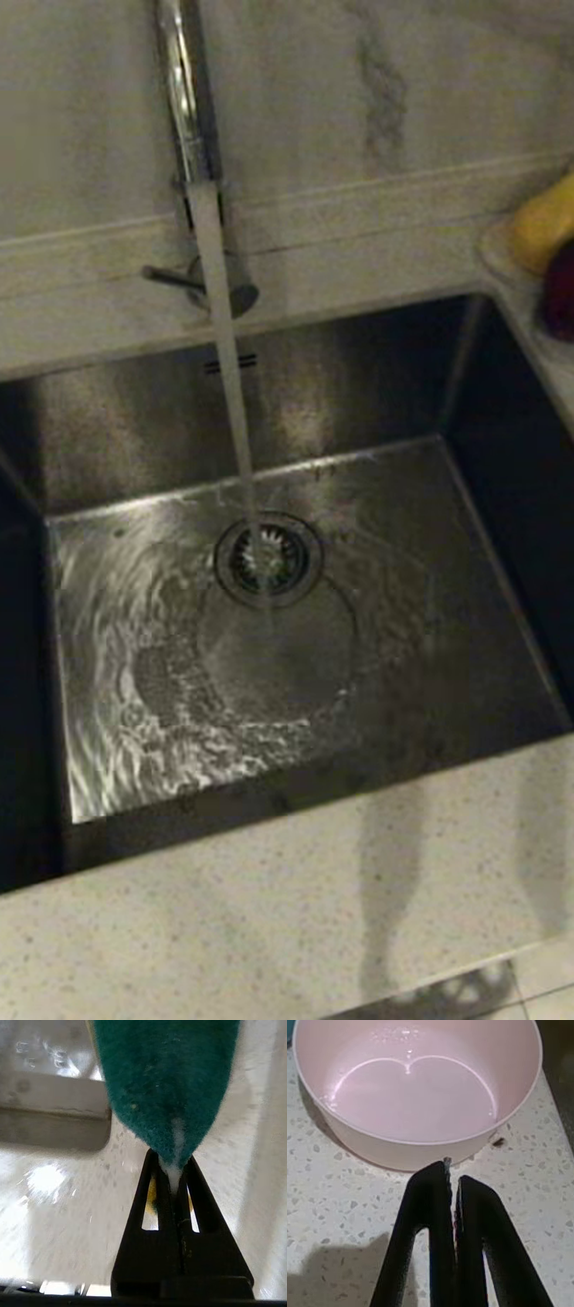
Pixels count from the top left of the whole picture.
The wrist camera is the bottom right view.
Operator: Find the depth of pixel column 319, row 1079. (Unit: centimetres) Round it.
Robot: 31 centimetres
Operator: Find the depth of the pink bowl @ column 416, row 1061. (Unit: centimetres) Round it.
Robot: 33 centimetres
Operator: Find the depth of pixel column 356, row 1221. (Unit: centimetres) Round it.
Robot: 27 centimetres
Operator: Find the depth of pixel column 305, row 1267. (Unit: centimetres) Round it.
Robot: 26 centimetres
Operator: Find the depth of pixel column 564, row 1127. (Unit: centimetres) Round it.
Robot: 33 centimetres
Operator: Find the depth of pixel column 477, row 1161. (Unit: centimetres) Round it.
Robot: 30 centimetres
